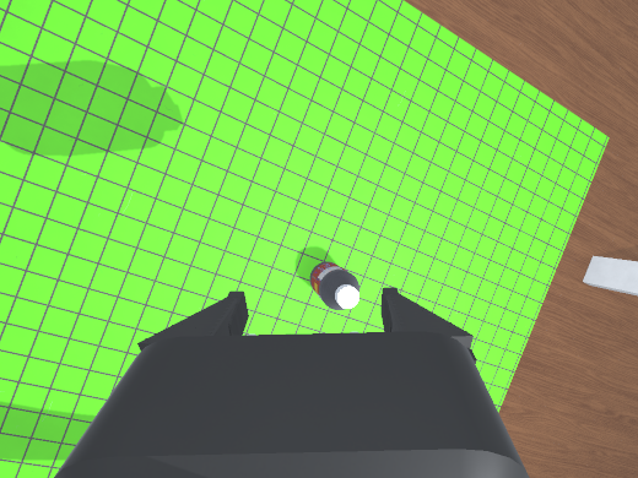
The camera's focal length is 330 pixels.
What's the length of the vector from the surface at (468,387) to the bottle at (335,286) in cm?
Answer:
35.9 cm
What's the length of the vector from the surface at (230,114) to the surface at (585,113) in cm?
Answer:
168.3 cm
What's the length of the vector from the surface at (109,381) to the surface at (589,269) in cm?
Answer:
190.1 cm
What's the length of the vector from the surface at (582,313) to the surface at (158,200) in cm?
Answer:
189.7 cm
does the camera sit more than 90 cm from the bottle at (335,286)
Answer:
no
